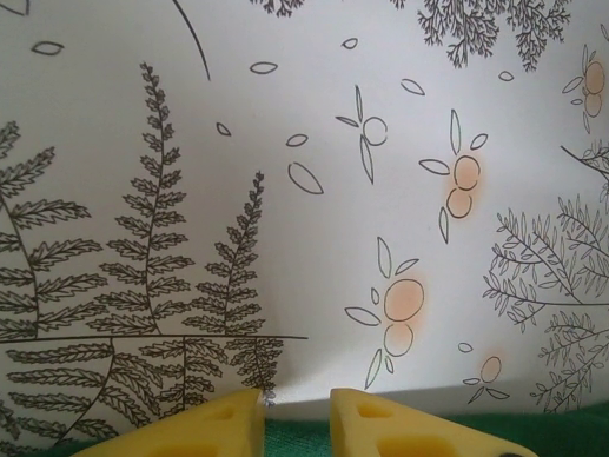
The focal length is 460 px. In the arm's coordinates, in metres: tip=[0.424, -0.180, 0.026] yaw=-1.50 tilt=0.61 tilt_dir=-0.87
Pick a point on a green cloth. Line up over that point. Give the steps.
Green cloth: pixel (603, 446)
Where the gripper would land: (281, 395)
Offset right in the image ≈ 0.115 m
Offset up in the image ≈ -0.041 m
Image right, in the arm's axes = (cos(yaw), sin(yaw)) = (cos(-1.50), sin(-1.50)) = (0.071, -0.997)
Image up, in the arm's axes = (-sin(yaw), cos(yaw)) = (0.997, 0.071)
Move = offset right × image right + offset up × image up = 0.115 × (0.071, -0.997) + (-0.041) × (0.997, 0.071) = (-0.033, -0.118) m
Target = tip + move = (0.424, -0.180) + (-0.033, -0.118) = (0.391, -0.298) m
Distance to move = √((-0.033)² + (-0.118)²) = 0.123 m
Lined up already (within 0.02 m)? 0.123 ≥ 0.02, so no
